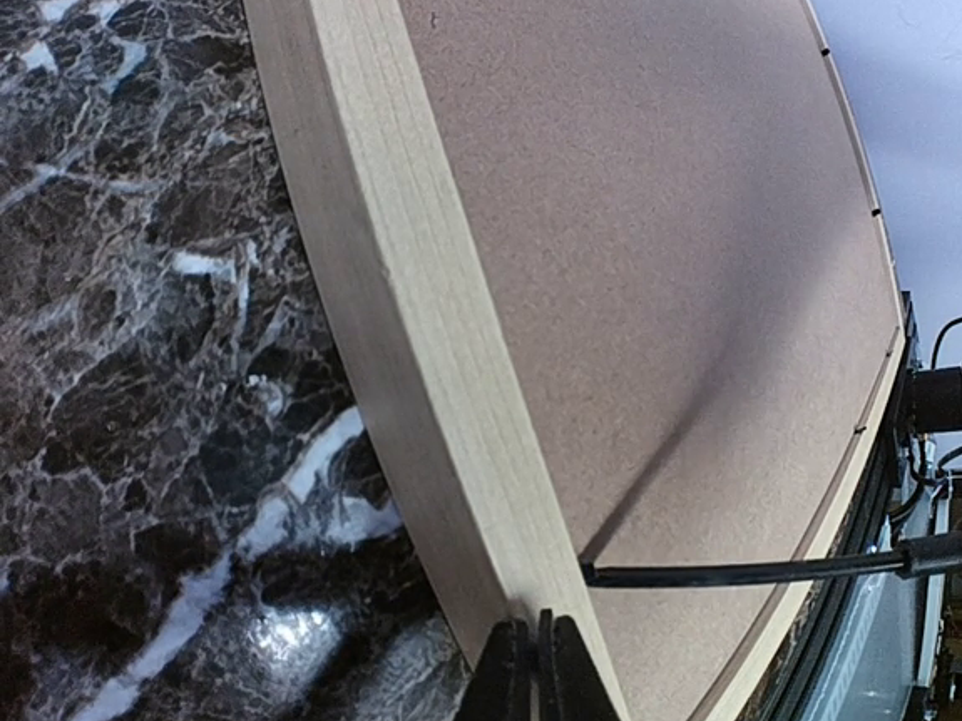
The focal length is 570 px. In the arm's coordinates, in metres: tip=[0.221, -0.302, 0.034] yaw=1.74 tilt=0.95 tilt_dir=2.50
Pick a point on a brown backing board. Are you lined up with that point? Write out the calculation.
Brown backing board: pixel (648, 151)
Going straight down, the gripper lands at: (462, 616)
Error right in the picture ≈ 0.066 m
Error up in the picture ≈ 0.122 m
Picture right, in the arm's axes = (cos(yaw), sin(yaw)) = (cos(1.74), sin(1.74)) = (-0.168, 0.986)
Picture up, in the arm's axes = (-sin(yaw), cos(yaw)) = (-0.986, -0.168)
Move = error right × picture right + error up × picture up = 0.066 × (-0.168, 0.986) + 0.122 × (-0.986, -0.168) = (-0.131, 0.045) m
New position = tip + move = (0.221, -0.302) + (-0.131, 0.045) = (0.090, -0.257) m
Length of the move = √((-0.131)² + 0.045²) = 0.139 m
Lined up (within 0.02 m)? 0.139 ≥ 0.02, so no
